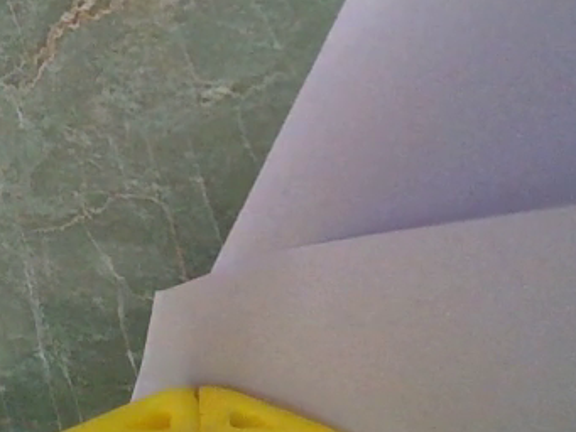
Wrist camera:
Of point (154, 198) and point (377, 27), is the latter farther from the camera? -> No
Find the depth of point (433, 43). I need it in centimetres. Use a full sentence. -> Relative to the camera, point (433, 43) sits at a depth of 6.7 cm.
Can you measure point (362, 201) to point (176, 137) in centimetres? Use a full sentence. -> Between point (362, 201) and point (176, 137), the distance is 2.7 cm.
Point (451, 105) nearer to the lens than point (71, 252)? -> Yes
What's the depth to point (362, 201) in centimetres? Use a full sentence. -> The distance from the camera to point (362, 201) is 7.5 cm.
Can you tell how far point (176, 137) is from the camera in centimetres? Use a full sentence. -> The camera is separated from point (176, 137) by 8.7 cm.
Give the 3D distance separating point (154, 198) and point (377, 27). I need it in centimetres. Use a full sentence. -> Point (154, 198) and point (377, 27) are 3.9 cm apart.
